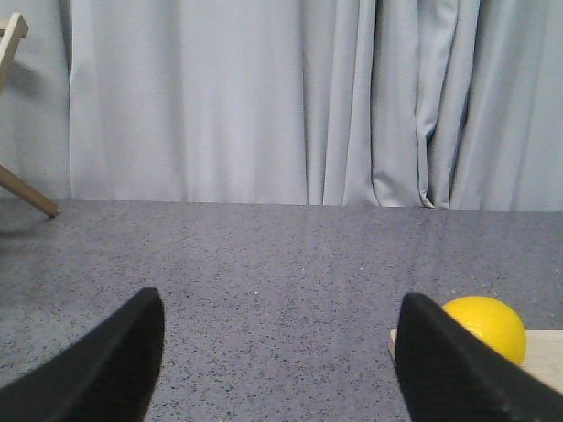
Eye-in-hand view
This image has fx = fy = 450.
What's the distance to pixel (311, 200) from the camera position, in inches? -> Estimated at 29.4 in.
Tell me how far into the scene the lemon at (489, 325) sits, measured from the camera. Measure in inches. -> Depth: 13.5 in.
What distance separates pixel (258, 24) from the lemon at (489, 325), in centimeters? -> 48.4 cm
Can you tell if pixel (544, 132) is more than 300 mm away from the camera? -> yes
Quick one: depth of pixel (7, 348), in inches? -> I'd say 16.4 in.
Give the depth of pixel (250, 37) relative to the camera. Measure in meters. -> Roughly 0.633 m from the viewpoint.
